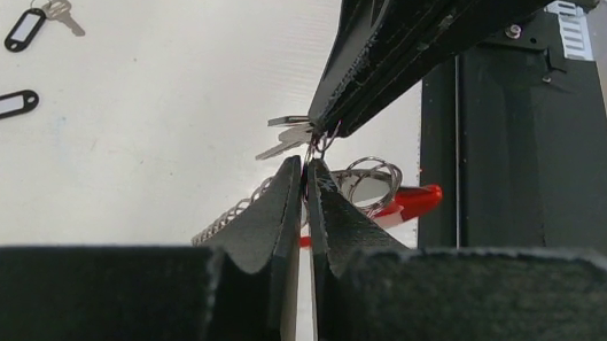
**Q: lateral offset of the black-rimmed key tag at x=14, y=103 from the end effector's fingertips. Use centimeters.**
24.5 cm left

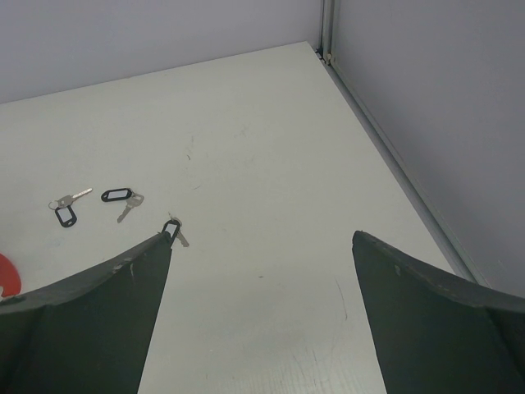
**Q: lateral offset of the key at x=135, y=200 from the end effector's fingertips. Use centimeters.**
19.0 cm left

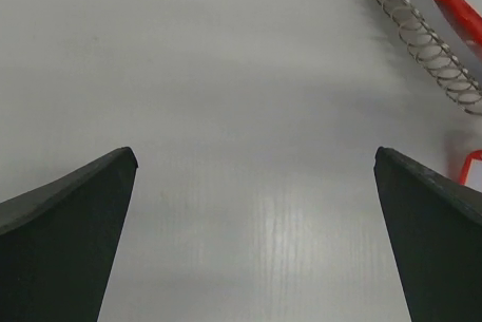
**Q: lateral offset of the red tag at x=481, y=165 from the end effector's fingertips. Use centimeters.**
15.9 cm right

